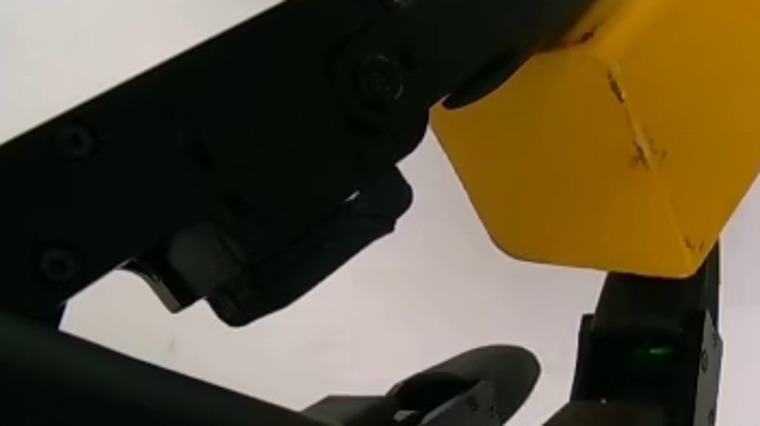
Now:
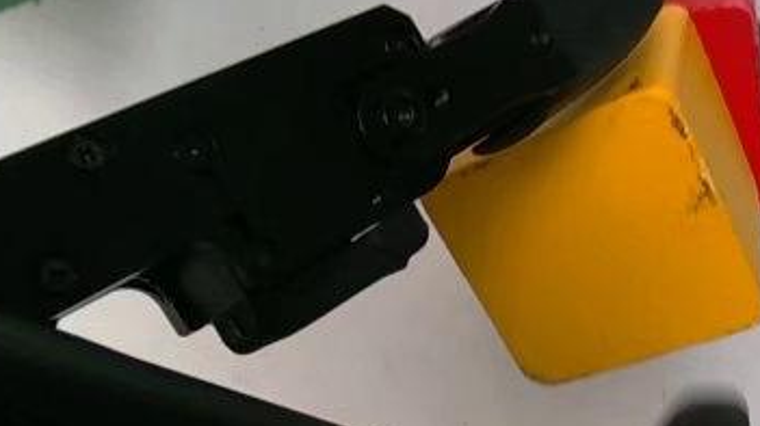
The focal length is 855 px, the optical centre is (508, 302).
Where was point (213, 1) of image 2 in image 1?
out of view
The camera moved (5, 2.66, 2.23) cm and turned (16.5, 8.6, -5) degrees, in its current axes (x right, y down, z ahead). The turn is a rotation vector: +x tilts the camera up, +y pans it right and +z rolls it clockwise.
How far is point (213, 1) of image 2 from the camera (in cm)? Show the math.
Match in image 1: out of view, so can't triangulate
Depth by eye: about 24.6 cm
